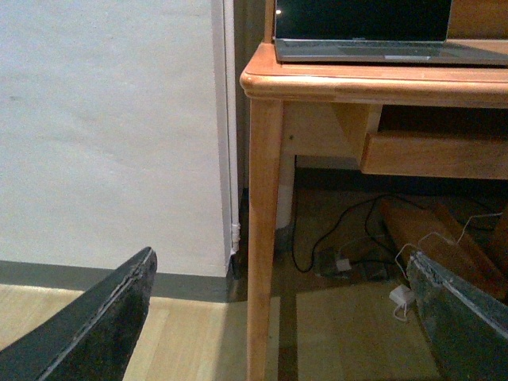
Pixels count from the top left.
[request] So if I just push forward from here, do I pass within 0.04 m of the desk leg? Return a boolean.
[reply] true
[request] how far do I still have to push forward to be even with the desk leg
I need it in metres.
[reply] 0.281
